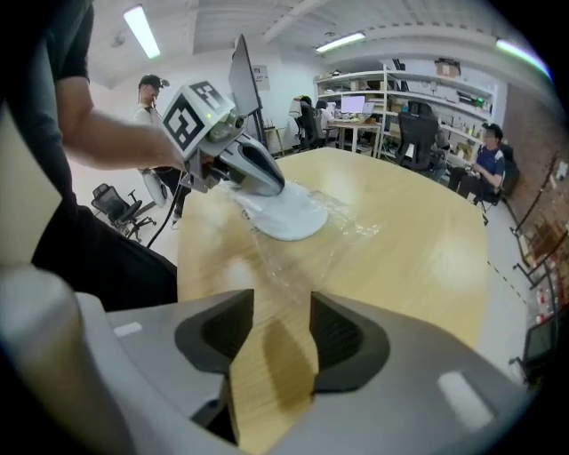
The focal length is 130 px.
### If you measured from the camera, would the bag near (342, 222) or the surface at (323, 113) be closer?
the bag near (342, 222)

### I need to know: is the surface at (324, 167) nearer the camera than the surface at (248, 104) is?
Yes.

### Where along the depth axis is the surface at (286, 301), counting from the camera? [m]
Looks like 0.121 metres.

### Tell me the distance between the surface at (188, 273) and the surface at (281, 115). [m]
Close to 3.557 metres.

